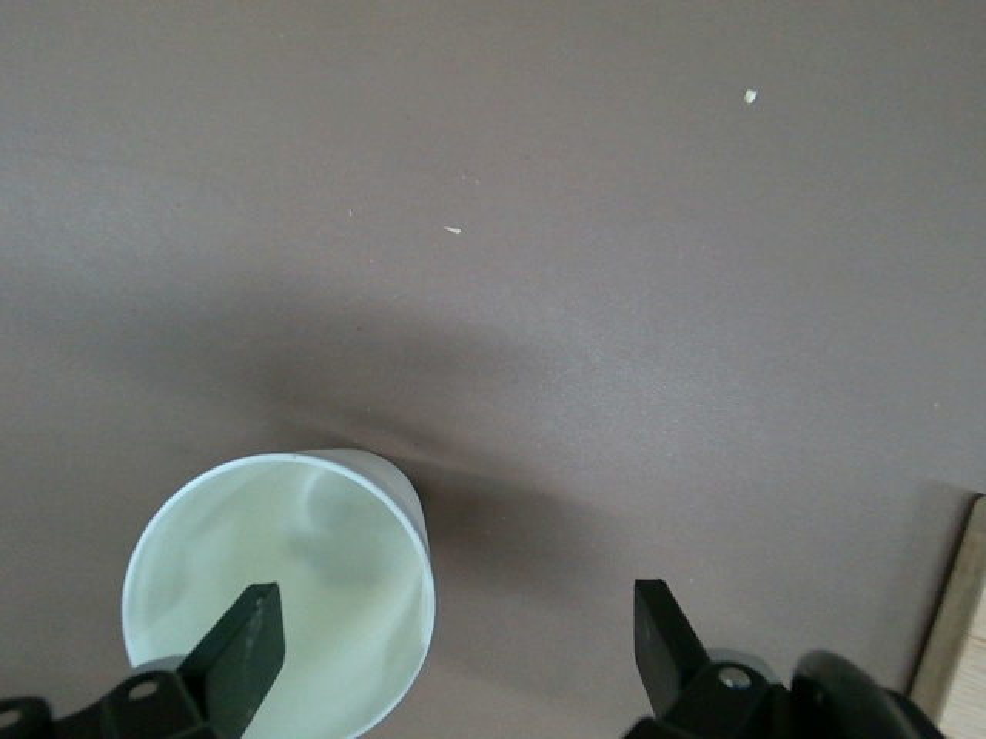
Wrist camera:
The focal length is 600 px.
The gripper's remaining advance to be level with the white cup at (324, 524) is 59 mm.
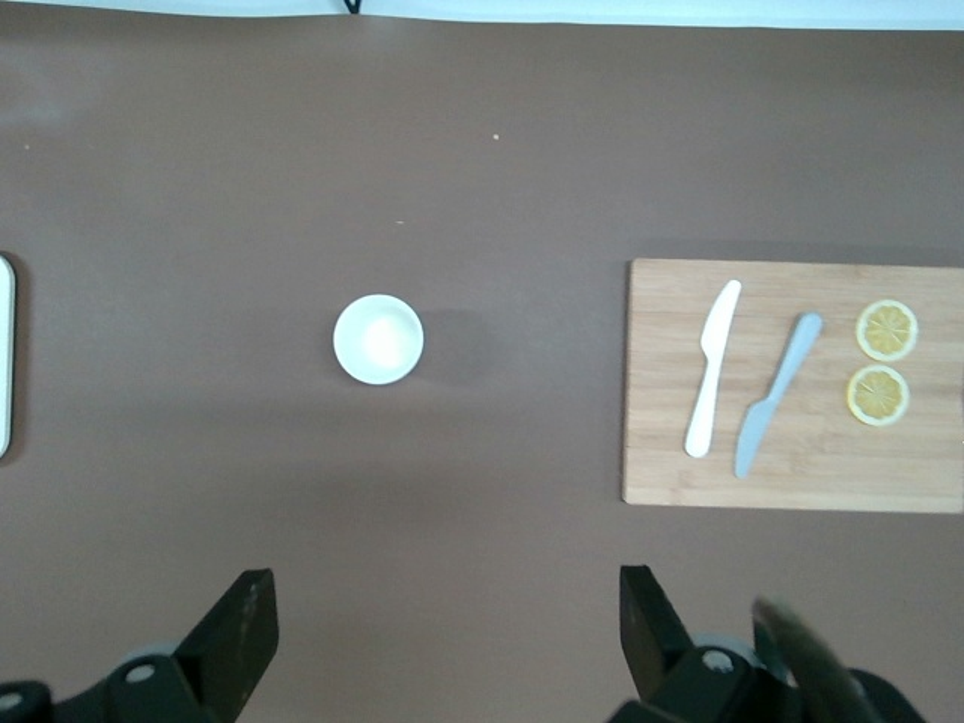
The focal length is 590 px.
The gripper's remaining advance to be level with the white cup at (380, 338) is 372 mm.
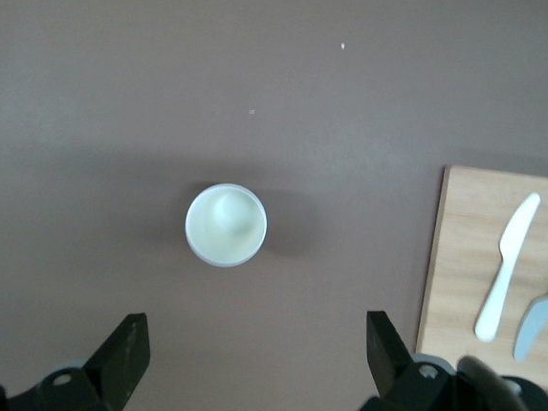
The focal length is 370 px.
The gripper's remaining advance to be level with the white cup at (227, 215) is 222 mm.
